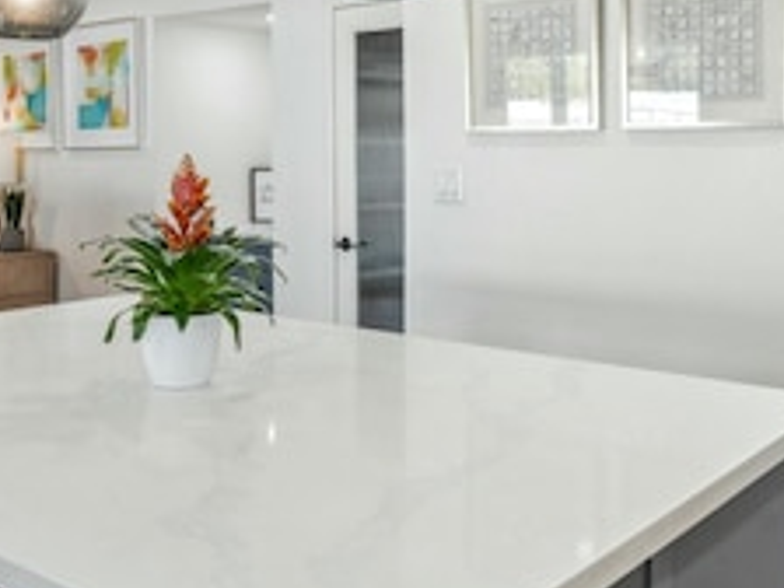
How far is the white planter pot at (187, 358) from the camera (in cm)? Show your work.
Endpoints: (138, 344), (221, 344)
Real size ≈ 15.1 cm
Size in pixels = 221 - 138 = 83 px
Focal length ≈ 1040 px
Distance = focal length · real size / size in pixels = 1040 · 15.1 / 83 = 189.2 cm
